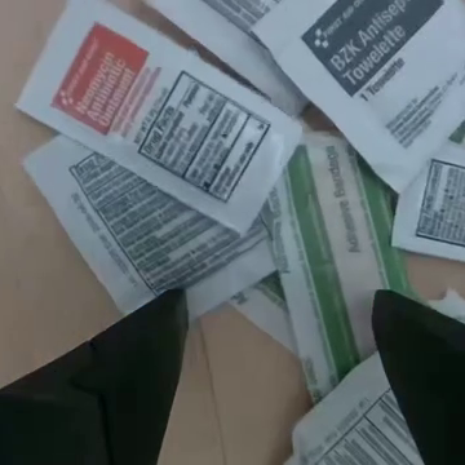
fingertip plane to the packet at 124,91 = 13 mm
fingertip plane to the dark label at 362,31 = 25 mm
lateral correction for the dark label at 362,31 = Right
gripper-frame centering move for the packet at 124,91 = 39 mm left, then 52 mm up
